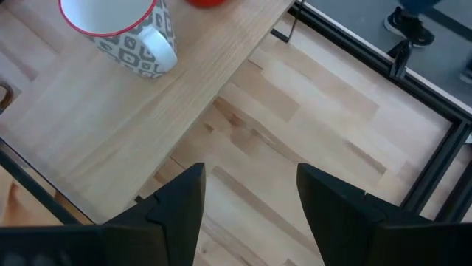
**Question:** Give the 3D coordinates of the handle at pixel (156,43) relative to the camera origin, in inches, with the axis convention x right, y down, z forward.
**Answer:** (-2.6, -3.0, 8.0)

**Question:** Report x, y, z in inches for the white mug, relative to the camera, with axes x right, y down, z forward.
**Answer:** (-3.4, -3.4, 7.5)

